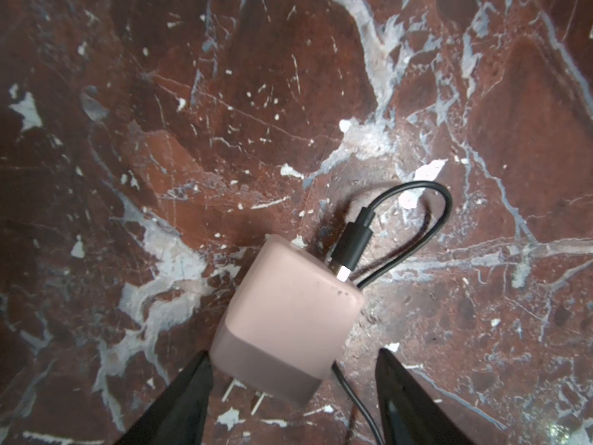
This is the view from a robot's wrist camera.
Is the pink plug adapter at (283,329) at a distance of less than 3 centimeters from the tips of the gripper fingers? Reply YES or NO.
YES
